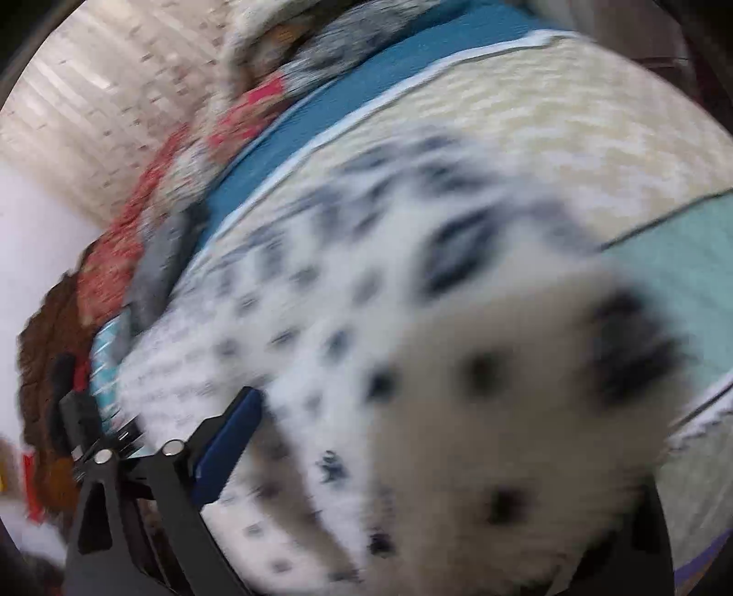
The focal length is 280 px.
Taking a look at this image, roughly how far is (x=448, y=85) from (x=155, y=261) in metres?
0.63

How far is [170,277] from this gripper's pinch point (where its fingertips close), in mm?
566

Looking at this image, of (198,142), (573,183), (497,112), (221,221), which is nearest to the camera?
(573,183)

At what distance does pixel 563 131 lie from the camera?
4.81 inches

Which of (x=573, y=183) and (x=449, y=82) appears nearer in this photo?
(x=573, y=183)

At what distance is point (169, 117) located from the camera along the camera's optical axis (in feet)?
2.70

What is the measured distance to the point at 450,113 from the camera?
19.6 centimetres

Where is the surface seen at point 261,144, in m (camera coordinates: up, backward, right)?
(0.388, -0.534, -0.245)

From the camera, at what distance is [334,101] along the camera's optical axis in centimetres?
38.6

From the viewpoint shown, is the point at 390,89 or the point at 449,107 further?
the point at 390,89

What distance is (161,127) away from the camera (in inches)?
33.06

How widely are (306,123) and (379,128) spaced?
9.76 inches

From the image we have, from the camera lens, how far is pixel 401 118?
23.9 centimetres

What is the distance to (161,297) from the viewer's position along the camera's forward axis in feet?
1.61

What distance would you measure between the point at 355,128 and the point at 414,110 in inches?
3.44

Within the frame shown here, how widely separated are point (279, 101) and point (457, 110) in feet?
1.60

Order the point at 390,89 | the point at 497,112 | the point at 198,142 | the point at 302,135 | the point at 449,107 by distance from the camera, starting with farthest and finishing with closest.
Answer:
the point at 198,142 → the point at 302,135 → the point at 390,89 → the point at 449,107 → the point at 497,112

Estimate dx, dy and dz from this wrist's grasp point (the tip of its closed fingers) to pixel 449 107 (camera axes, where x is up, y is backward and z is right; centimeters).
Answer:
(22.2, -7.0, 7.3)

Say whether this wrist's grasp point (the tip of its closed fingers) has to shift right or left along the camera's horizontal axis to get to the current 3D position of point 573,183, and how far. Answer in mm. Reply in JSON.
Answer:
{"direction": "right", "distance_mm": 111}

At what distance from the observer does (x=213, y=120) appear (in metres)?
0.68

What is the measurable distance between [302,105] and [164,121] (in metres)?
0.98

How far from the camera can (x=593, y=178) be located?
10.4cm

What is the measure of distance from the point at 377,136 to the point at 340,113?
0.16 m

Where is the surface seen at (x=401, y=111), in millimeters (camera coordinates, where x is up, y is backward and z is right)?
(216, -246, 36)

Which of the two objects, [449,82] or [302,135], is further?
[302,135]

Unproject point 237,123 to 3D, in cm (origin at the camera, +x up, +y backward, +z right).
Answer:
(44.8, -50.4, -30.8)
